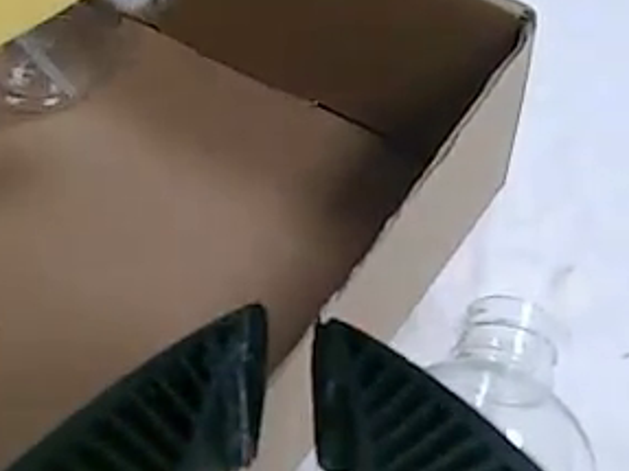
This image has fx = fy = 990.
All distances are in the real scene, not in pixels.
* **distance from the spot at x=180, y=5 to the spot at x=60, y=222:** 0.071 m.
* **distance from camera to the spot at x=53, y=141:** 0.271 m.
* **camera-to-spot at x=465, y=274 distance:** 0.244 m.
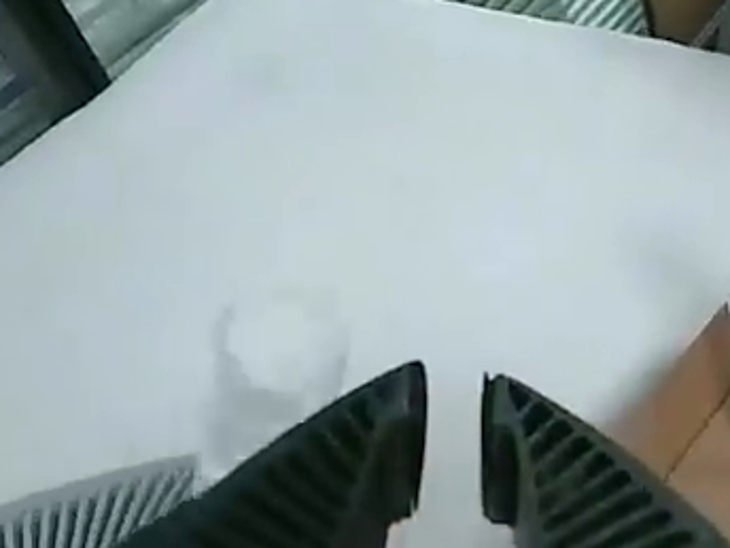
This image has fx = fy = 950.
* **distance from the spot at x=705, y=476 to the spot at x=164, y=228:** 0.364 m.
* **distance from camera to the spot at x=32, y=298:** 0.596 m.
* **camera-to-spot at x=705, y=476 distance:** 0.372 m.
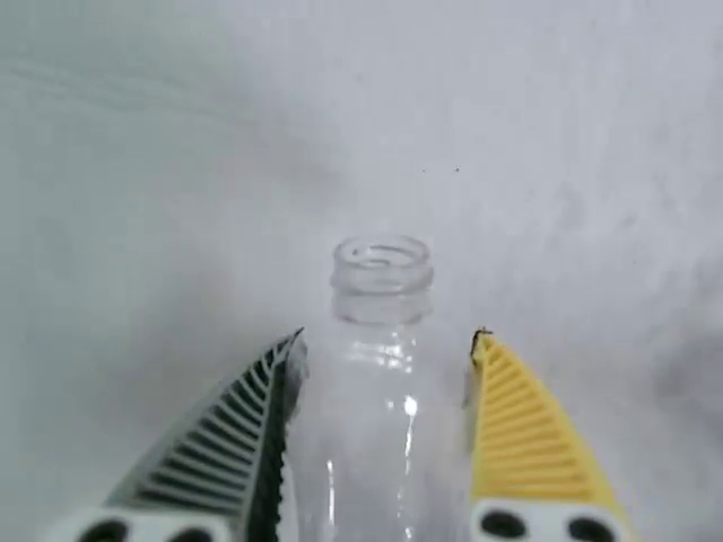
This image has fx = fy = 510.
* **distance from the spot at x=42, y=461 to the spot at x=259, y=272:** 0.143 m.
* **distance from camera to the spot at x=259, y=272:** 0.204 m.
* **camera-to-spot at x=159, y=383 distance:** 0.220 m.
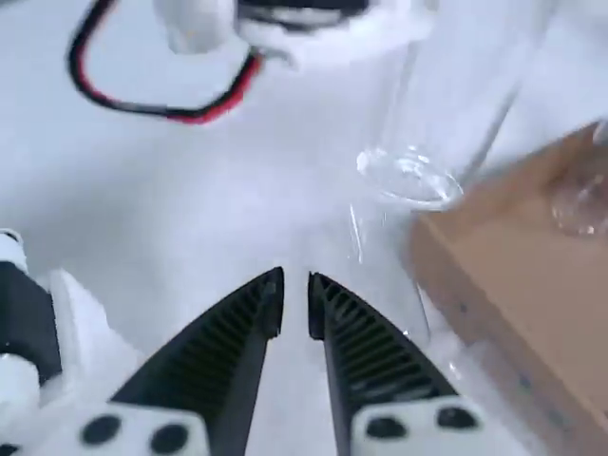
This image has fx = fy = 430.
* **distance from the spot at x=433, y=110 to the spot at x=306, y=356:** 0.261 m.
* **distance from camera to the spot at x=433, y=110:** 0.397 m.
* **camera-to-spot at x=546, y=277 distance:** 0.284 m.
